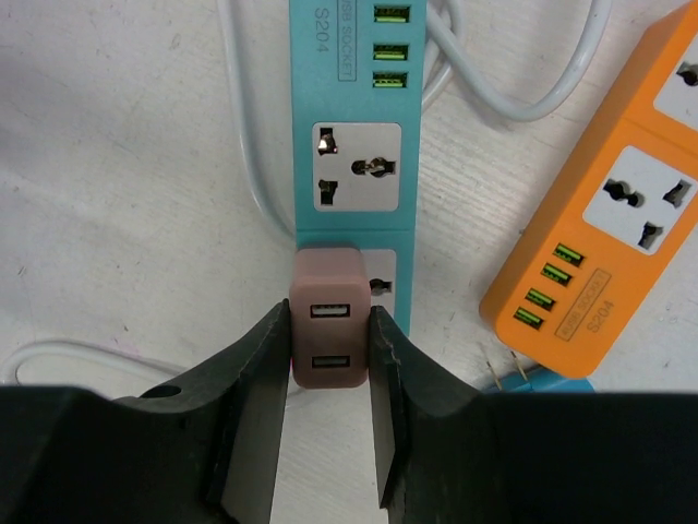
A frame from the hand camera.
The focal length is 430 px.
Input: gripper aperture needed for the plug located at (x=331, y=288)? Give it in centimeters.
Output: 2.4 centimeters
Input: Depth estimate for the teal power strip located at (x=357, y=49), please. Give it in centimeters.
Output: 15.2 centimeters
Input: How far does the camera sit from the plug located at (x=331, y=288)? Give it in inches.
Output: 5.2 inches
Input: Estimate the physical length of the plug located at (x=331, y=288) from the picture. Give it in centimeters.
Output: 4.9 centimeters
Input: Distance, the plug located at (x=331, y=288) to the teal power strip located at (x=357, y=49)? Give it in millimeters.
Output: 87 millimeters
